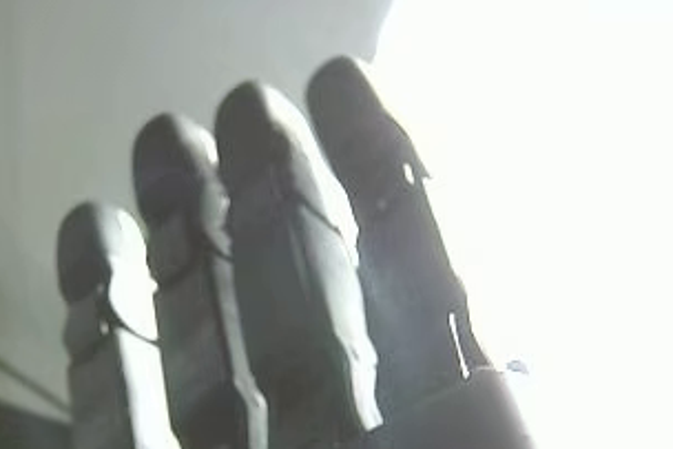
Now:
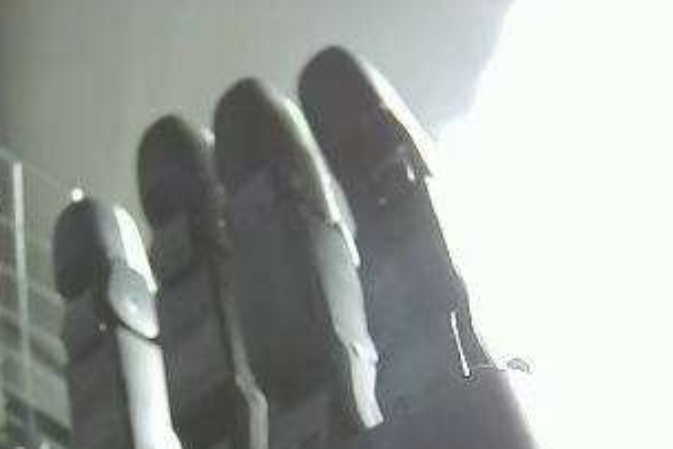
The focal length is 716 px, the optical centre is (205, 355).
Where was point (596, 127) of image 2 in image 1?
[494, 79]
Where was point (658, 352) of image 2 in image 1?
[566, 303]
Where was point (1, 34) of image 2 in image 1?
out of view
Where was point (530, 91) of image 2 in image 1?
[427, 44]
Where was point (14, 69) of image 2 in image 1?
out of view
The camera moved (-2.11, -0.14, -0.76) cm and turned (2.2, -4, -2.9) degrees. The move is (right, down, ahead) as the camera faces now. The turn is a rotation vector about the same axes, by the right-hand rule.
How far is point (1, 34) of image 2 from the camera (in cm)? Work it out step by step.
Match in image 1: out of view, so can't triangulate
Depth by eye ≈ 41.9 cm
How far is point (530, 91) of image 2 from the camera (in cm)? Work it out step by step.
Match in image 1: (427, 44)
Lens distortion: small
Corrected for the turn = (427, 44) rotated by (-2.2, 4, 2.9) degrees = (494, 82)
Shift in x = 494 - 530 = -36 px
Pixels from centre = 494 - 205 = 289 px
Depth = (focal length * move right - pixels from centre * move ahead) / shift = (716 * (-2.11) - 289 * (-0.76)) / (-36) = (-1510.76 - (-219.64)) / (-36) = -1291.12 / (-36) = 35.9 cm
